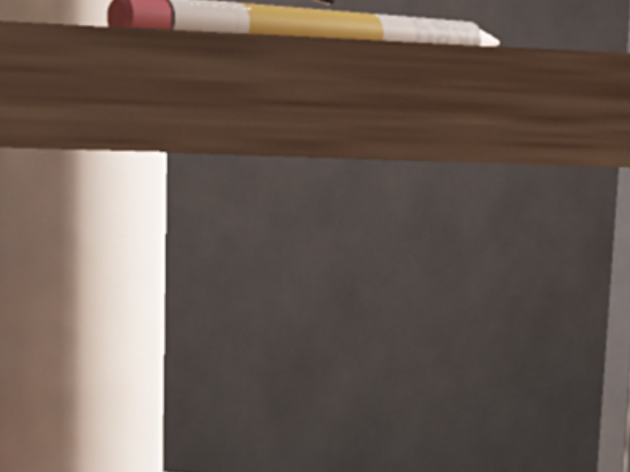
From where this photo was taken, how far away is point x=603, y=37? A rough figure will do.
~1.30 m.
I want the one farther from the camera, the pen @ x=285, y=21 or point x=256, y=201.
Point x=256, y=201.
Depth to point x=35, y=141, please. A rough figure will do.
~0.20 m.
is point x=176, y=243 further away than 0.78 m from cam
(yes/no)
Yes.
